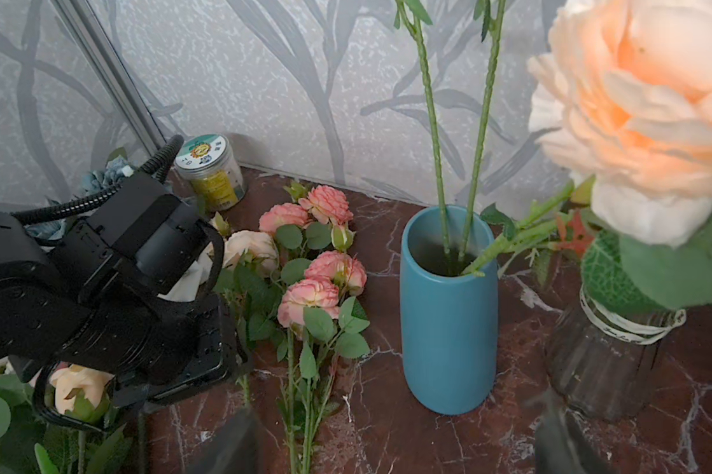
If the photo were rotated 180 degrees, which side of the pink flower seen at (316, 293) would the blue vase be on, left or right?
left
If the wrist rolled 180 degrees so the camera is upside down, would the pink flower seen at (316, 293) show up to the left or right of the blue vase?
right
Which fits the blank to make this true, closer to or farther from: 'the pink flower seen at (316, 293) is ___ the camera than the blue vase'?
farther from
